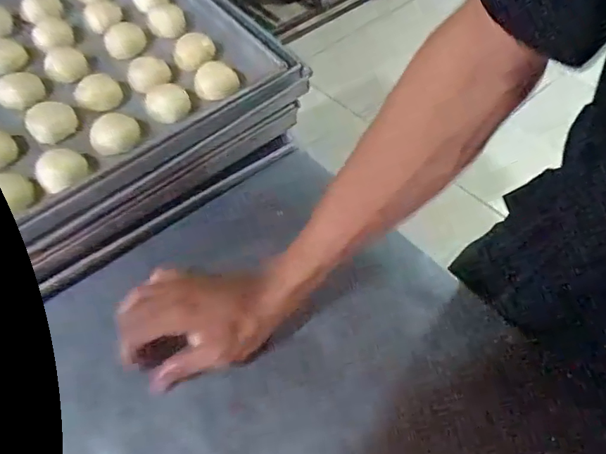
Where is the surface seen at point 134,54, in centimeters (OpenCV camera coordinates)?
(-21.9, -22.5, 64.8)

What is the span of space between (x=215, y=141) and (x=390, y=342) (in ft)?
0.968

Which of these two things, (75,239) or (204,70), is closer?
(75,239)

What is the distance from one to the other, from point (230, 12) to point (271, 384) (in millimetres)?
469

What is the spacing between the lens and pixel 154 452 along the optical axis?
0.427 metres

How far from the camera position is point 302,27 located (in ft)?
7.007

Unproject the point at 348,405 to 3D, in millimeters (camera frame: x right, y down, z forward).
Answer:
(42, 165, 458)

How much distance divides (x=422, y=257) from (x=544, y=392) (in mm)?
173

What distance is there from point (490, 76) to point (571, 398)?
0.848 feet

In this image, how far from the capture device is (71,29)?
670 millimetres

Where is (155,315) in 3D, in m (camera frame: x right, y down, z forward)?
(-0.128, 0.077, 0.435)

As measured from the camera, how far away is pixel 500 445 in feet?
1.357

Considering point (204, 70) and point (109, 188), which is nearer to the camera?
point (109, 188)

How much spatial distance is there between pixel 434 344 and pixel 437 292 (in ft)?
0.182

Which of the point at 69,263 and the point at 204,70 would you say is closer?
the point at 69,263

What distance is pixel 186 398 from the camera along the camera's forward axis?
451 mm

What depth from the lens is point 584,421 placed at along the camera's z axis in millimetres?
373

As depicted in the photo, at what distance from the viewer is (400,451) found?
17.17 inches

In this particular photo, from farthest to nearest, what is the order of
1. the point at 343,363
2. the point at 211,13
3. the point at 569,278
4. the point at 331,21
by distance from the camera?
the point at 331,21, the point at 211,13, the point at 343,363, the point at 569,278

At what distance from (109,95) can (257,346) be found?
0.349m

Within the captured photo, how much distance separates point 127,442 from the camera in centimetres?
42.9

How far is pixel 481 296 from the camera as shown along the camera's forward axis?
1.633 ft

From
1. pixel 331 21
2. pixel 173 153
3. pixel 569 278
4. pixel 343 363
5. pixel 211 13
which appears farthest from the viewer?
pixel 331 21
